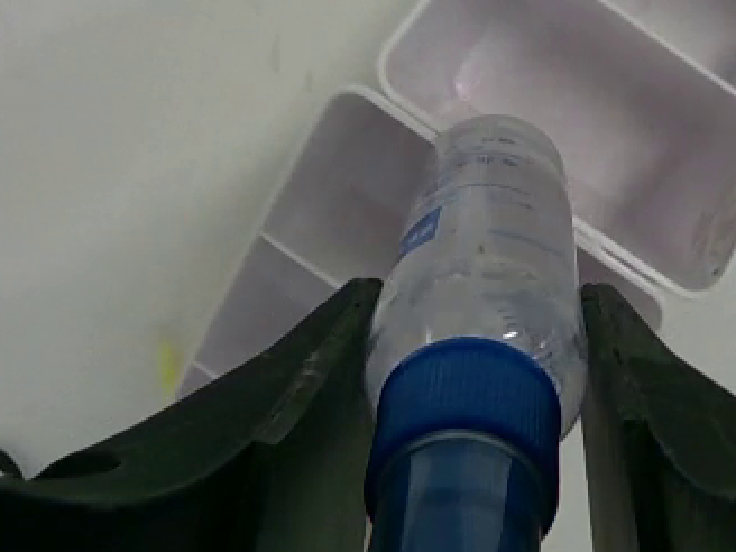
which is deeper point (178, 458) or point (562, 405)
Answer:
Point (562, 405).
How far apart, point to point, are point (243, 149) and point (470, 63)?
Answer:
94 mm.
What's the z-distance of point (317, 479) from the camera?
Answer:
101 mm.
